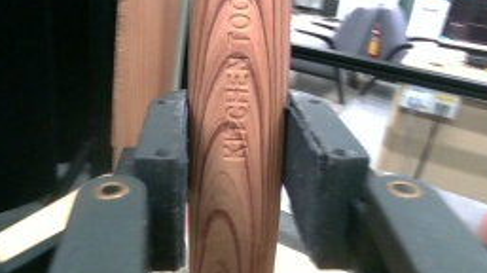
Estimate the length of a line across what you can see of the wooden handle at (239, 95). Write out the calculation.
Physical size ≈ 2.3 cm
Endpoints: (189, 94), (285, 97)
Size in the image = √((285 − 189)² + (97 − 94)²) = 96 px
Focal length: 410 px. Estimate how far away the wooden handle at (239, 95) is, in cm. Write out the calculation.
Distance from the camera = focal length × physical size ÷ size in the image = 410 × 2.3 ÷ 96 = 9.8 cm
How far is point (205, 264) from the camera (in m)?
0.101
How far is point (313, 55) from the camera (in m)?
1.138
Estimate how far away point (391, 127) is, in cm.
147.8
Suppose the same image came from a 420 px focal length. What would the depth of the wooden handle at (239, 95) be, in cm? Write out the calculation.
Distance from the camera = focal length × physical size ÷ size in the image = 420 × 2.3 ÷ 96 = 10.1 cm
